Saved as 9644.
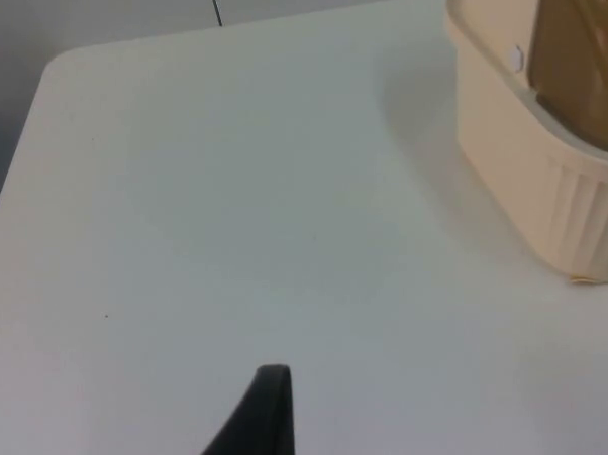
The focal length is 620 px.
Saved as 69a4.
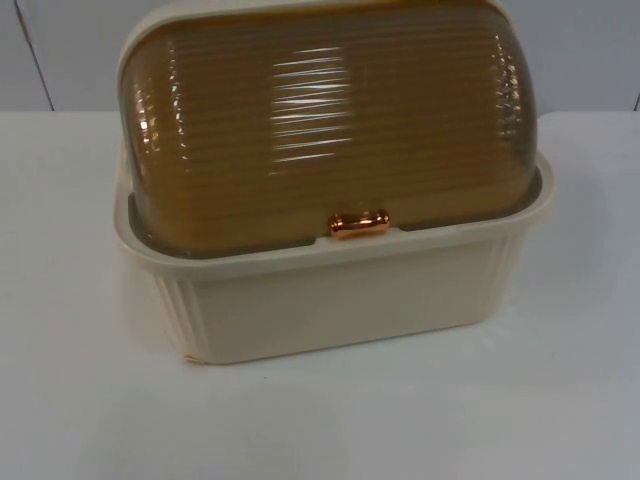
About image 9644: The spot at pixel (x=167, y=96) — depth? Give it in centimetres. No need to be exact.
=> 67
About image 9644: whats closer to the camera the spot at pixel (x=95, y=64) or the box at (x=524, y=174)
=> box at (x=524, y=174)
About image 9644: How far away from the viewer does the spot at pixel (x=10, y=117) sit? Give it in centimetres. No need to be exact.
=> 85
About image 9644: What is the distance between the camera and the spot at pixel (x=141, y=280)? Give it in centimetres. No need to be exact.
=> 50
